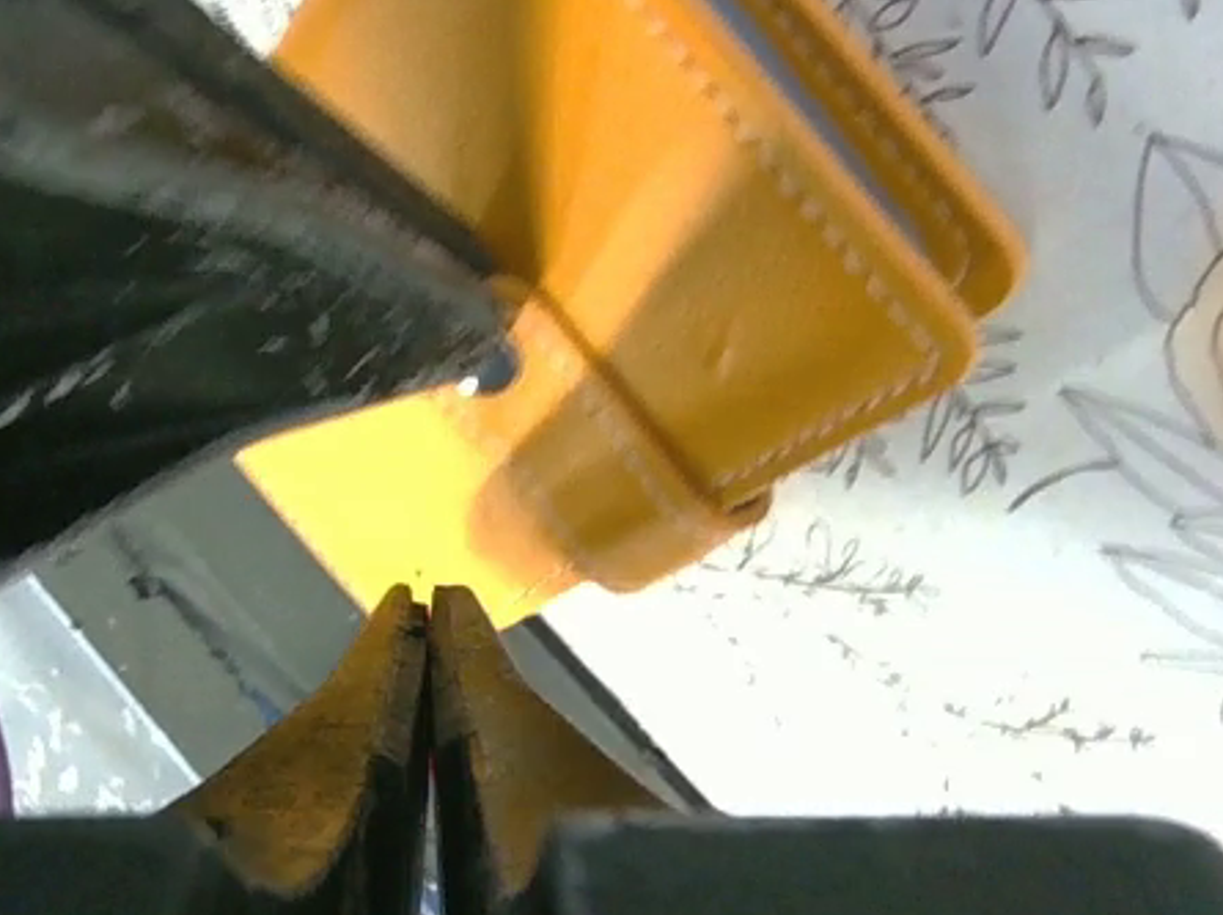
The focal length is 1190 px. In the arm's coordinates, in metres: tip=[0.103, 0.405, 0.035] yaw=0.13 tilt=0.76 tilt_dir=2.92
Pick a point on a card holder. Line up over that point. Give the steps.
Card holder: pixel (559, 37)
Going straight down, the gripper lands at: (488, 565)
Offset right in the image ~ 0.005 m
Offset up in the image ~ 0.069 m
Image right, in the arm's axes = (cos(yaw), sin(yaw)) = (cos(0.13), sin(0.13)) = (0.992, 0.130)
Image up, in the arm's axes = (-sin(yaw), cos(yaw)) = (-0.130, 0.992)
Move = offset right * image right + offset up * image up = 0.005 * (0.992, 0.130) + 0.069 * (-0.130, 0.992) = (-0.004, 0.069) m
New position = tip + move = (0.103, 0.405) + (-0.004, 0.069) = (0.099, 0.474) m
Length of the move = sqrt((-0.004)**2 + 0.069**2) = 0.069 m
Already lined up (within 0.02 m)? 0.069 >= 0.02, so no
